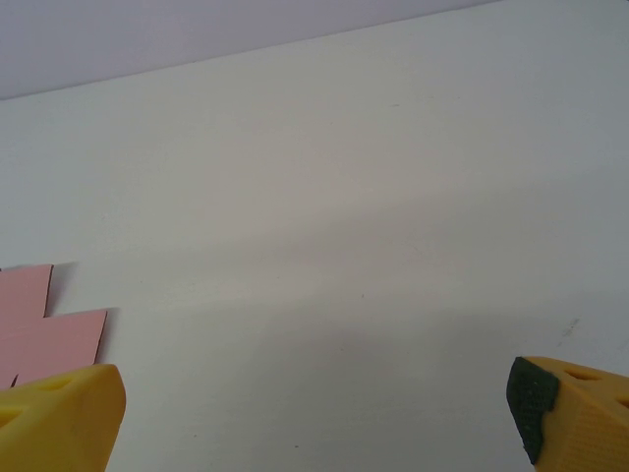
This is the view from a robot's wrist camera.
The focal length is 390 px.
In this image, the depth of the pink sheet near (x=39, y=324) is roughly twenty-one centimetres.
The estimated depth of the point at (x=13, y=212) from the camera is twenty-nine centimetres.
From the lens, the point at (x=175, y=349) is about nineteen centimetres away.
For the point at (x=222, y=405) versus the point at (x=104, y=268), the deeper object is the point at (x=104, y=268).
